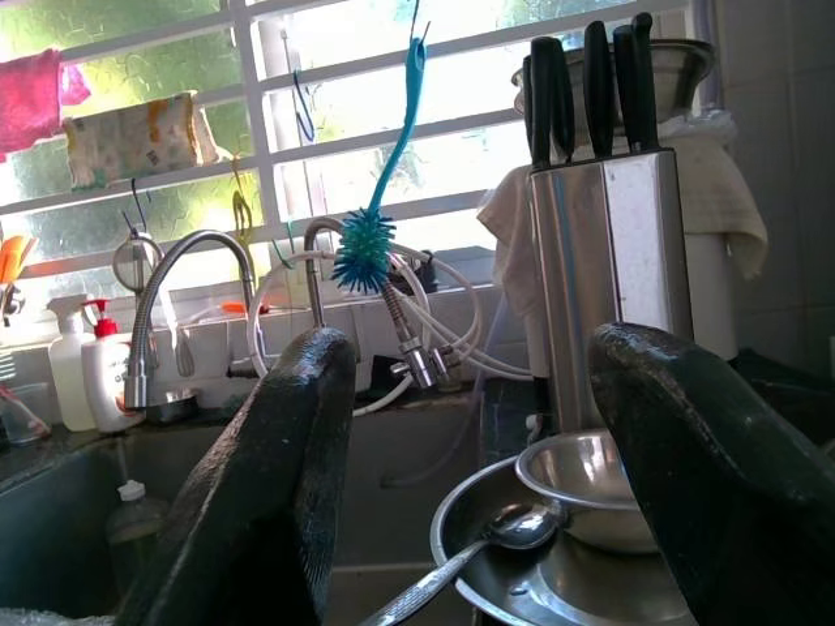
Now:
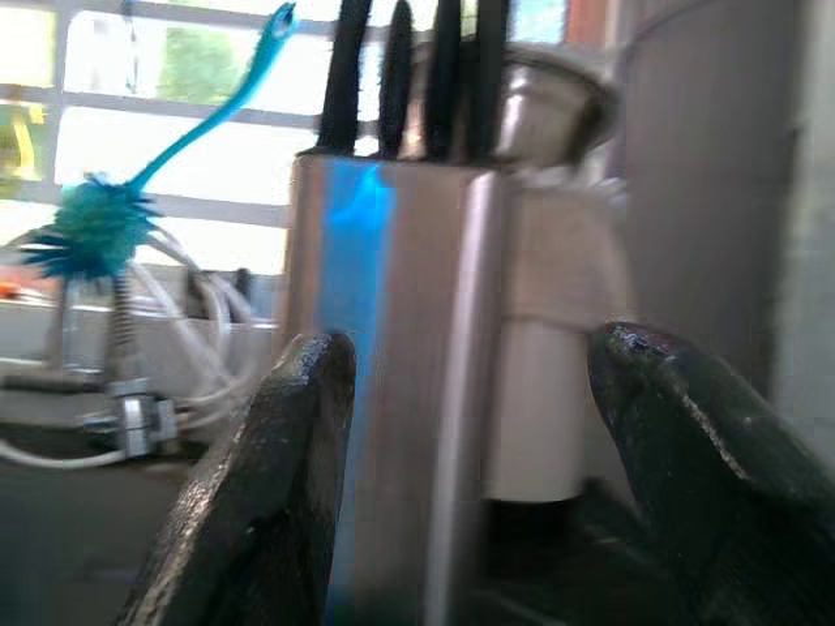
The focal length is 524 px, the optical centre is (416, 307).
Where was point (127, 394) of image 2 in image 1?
[412, 349]
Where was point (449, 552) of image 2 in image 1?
hidden
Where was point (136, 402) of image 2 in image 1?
[418, 352]
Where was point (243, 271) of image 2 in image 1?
[428, 252]
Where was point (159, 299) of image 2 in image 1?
hidden
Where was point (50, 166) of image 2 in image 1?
[272, 211]
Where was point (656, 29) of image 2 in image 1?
out of view
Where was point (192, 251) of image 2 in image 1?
hidden
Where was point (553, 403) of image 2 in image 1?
[707, 292]
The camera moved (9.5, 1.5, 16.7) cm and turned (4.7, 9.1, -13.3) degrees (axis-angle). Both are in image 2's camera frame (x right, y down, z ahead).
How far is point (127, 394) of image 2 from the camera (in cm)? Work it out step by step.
Same point in image 1: (412, 349)
Lens distortion: small
With the camera's turn undone = (412, 349) rotated by (-4.7, -9.1, 13.3) degrees = (313, 381)
Parallax in x = 313 - 127 = 186 px
Pixels from centre = 313 - 416 = -103 px
Depth = (focal length * move right - pixels from centre * move ahead) / parallax = (524 * 9.5 - (-103) * 16.7) / 186 = (4978 - (-1720.1)) / 186 = 6698.1 / 186 = 36.0 cm
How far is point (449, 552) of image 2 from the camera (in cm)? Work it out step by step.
Same point in image 1: hidden, so can't triangulate
Estimated depth: about 22.9 cm
